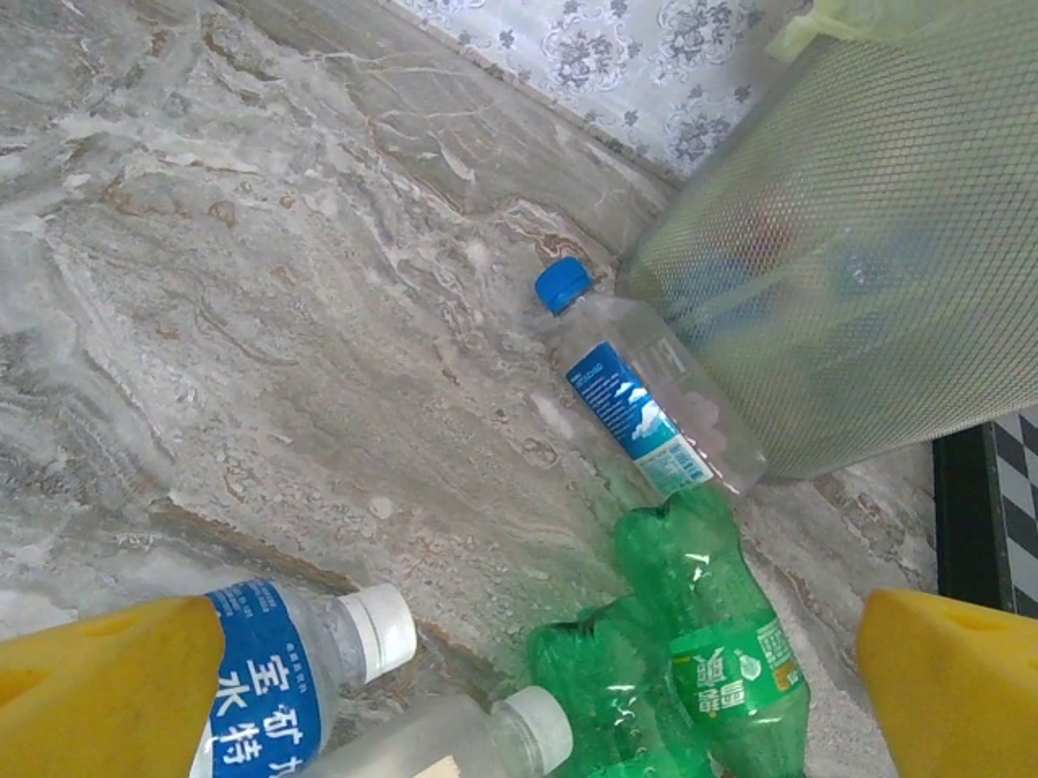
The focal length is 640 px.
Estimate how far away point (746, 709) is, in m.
0.27
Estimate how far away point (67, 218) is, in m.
0.28
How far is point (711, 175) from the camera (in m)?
0.36
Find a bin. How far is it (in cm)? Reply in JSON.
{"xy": [876, 227], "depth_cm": 26.9}
